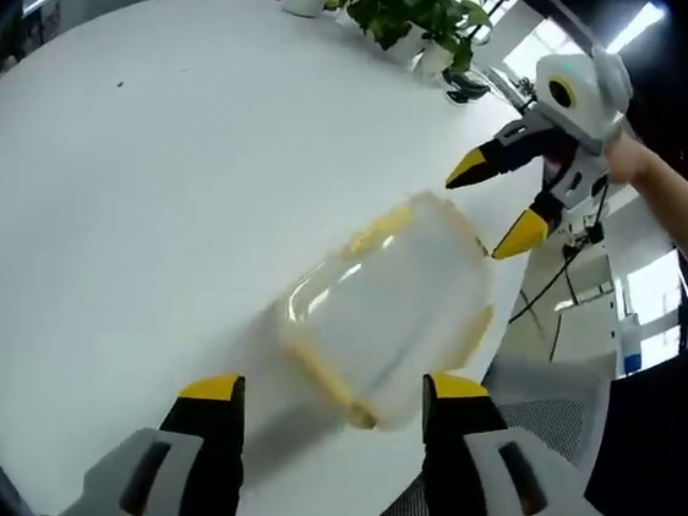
Prompt: I'm trying to tell which is farther from the camera, pixel 563,289 or the round white table seen at 143,206.
Response: pixel 563,289

Prompt: Estimate how far from the lens pixel 205,78 is. A rough figure will do.
Response: 247 mm

Prompt: What is the depth separation between pixel 198,292 and pixel 167,106, the farther of the two? A rough figure will do.
Response: 40 mm

